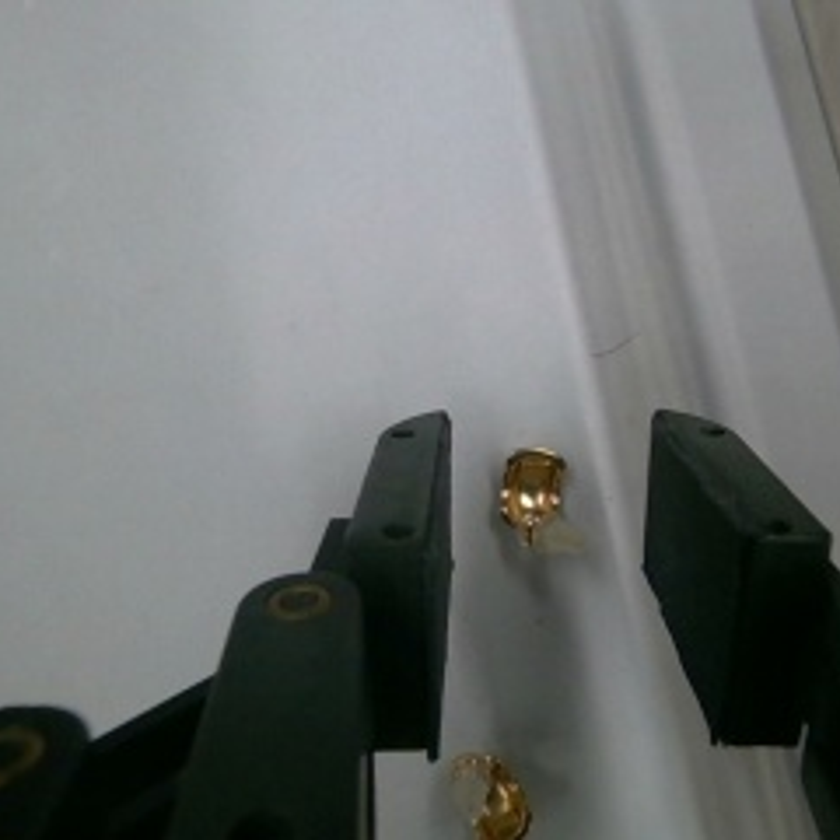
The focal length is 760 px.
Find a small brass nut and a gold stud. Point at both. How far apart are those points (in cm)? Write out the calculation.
Small brass nut: pixel (533, 474), depth ≈ 11.8 cm
Gold stud: pixel (484, 785), depth ≈ 11.4 cm
Difference in the image plane ≈ 4.7 cm
Depth difference = 11.8 − 11.4 = 0.4 cm
Total distance = √(difference in the image plane² + depth difference²) = √(4.7² + 0.4²) = 4.7 cm
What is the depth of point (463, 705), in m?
0.120
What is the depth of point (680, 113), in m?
0.128
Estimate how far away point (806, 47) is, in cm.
12.9
